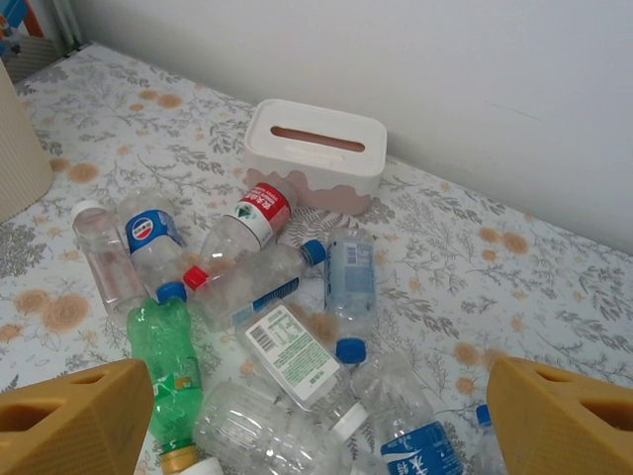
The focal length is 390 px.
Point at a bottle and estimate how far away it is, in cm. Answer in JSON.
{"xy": [418, 447], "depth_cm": 34.2}
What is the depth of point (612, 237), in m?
0.642
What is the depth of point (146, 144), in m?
0.606
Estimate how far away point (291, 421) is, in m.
0.368
